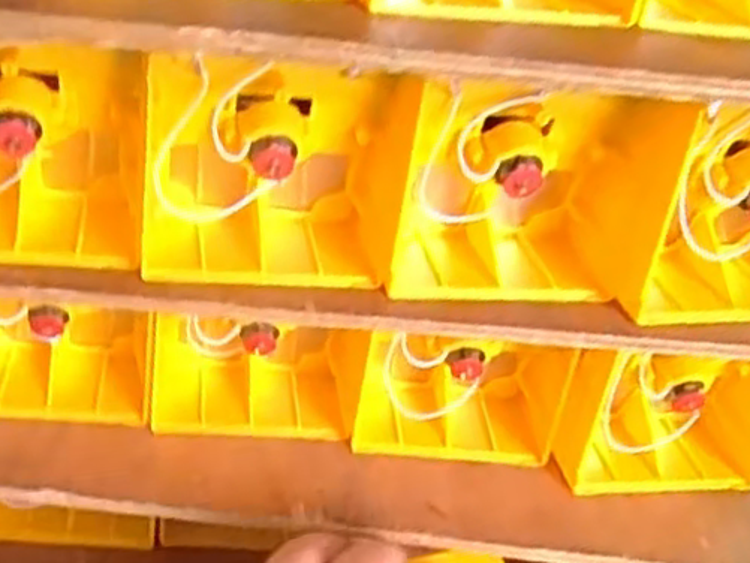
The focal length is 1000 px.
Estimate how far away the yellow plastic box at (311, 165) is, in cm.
33.8
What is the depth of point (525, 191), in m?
0.318
